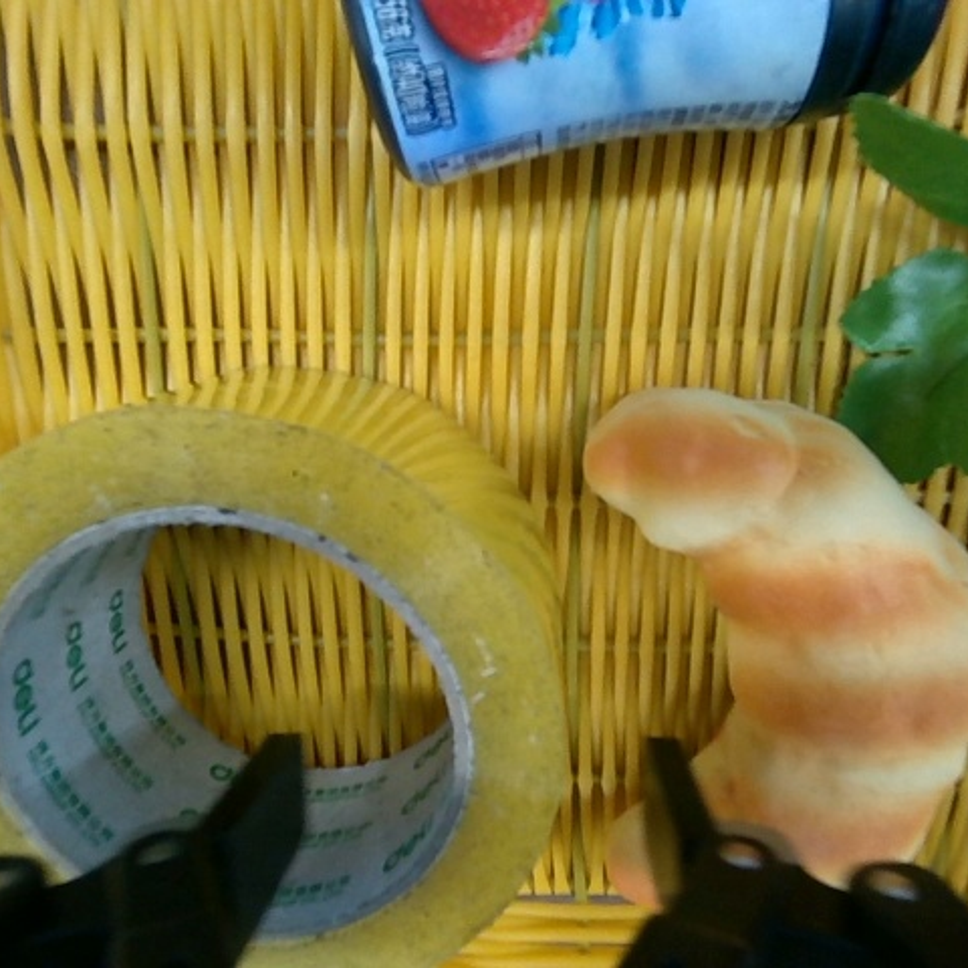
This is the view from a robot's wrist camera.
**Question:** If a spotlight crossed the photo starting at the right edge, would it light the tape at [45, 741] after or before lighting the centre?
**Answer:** after

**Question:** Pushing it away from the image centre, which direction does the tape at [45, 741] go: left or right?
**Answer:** left

